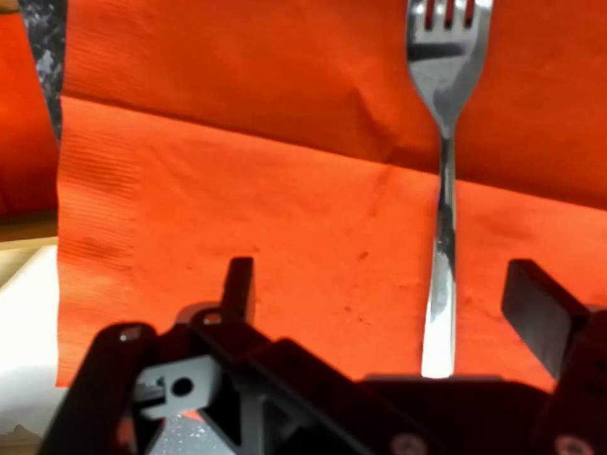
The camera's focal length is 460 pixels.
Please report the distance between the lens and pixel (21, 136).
It's roughly 31.2 cm from the lens.
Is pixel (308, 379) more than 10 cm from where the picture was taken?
nope
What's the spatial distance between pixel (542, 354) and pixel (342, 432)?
The distance is about 9.2 cm.
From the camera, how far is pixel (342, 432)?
7.2 cm or so.
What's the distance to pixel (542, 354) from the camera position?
Looks like 13.8 cm.
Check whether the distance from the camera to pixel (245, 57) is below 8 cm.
nope
